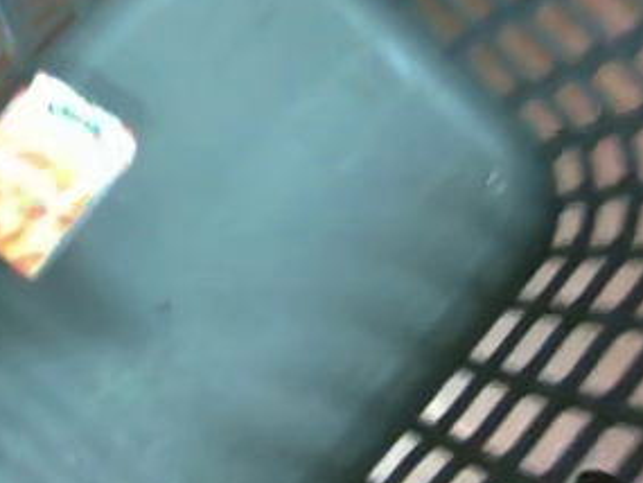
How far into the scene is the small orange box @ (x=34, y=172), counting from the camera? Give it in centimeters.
Approx. 29.1 centimeters.
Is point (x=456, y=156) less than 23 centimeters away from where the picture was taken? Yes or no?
No.
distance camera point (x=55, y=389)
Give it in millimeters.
Approx. 314 millimeters.
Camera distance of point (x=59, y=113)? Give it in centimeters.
Approx. 29.7 centimeters.
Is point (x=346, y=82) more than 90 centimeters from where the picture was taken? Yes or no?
No.
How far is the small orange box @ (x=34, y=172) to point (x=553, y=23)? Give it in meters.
Approx. 0.215 meters.
